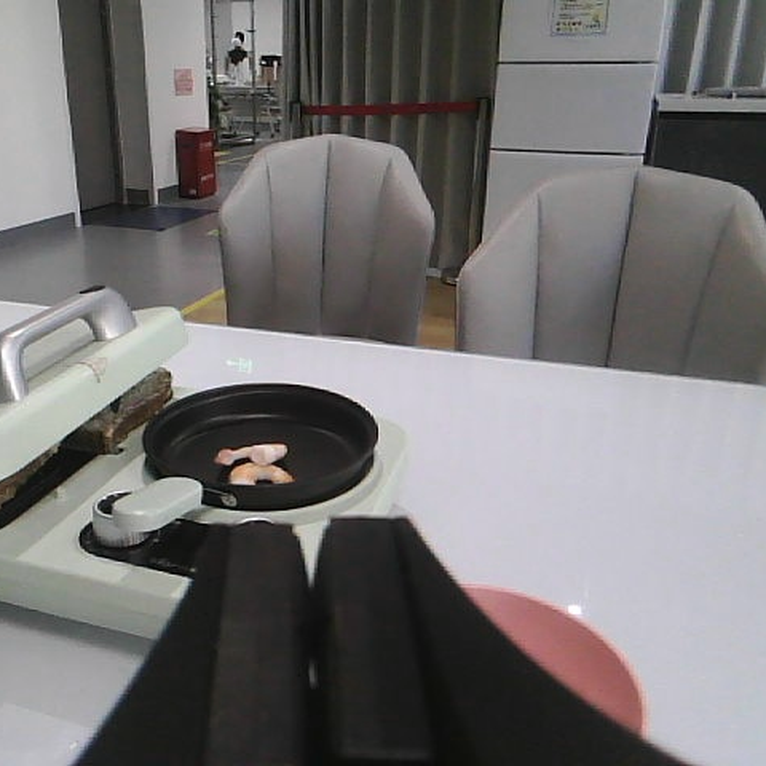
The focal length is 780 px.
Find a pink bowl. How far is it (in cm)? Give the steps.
Location: (586, 663)
Edge pixels: (490, 585), (644, 710)
Span in the image = √((644 − 490)² + (710 − 585)²) = 198 px
Actual span ≈ 9.3 cm
Depth = focal length × actual span / span in the image = 780 × 9.3 / 198 = 36.6 cm
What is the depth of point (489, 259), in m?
1.28
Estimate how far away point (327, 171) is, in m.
1.84
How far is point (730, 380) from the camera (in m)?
1.15
